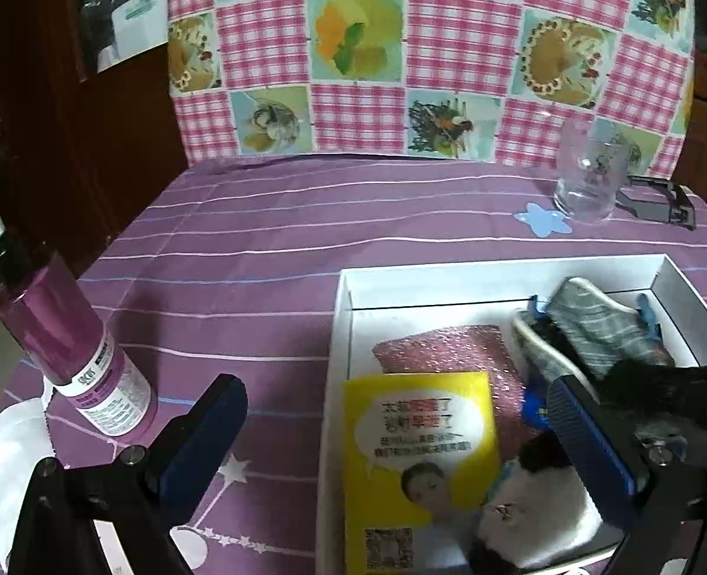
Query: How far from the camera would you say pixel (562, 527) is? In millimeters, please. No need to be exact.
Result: 88mm
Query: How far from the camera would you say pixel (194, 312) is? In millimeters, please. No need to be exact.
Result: 298mm
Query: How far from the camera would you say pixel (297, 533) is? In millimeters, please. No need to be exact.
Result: 159mm
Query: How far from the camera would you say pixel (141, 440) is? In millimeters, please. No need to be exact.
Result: 207mm
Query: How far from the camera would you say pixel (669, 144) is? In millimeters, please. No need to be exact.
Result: 341mm
